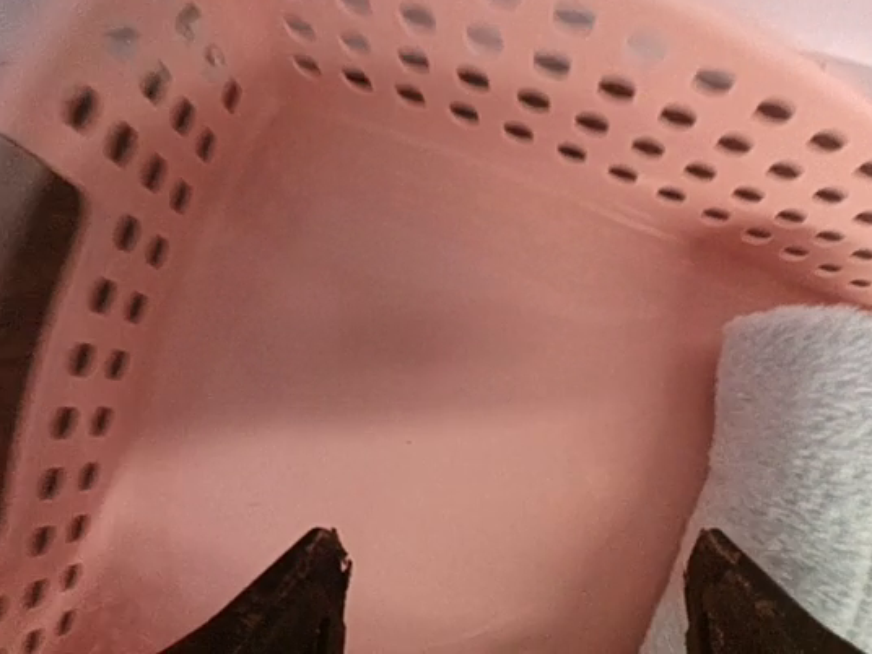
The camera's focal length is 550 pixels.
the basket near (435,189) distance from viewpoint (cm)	16
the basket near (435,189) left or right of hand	left
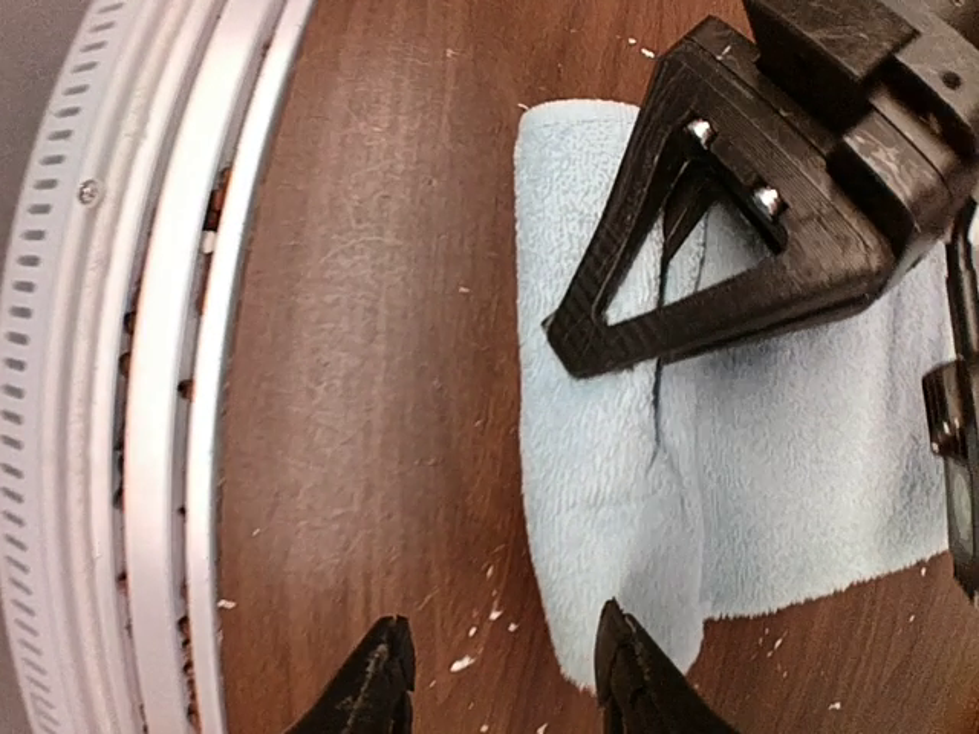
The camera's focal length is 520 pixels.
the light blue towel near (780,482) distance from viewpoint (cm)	14
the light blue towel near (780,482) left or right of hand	right
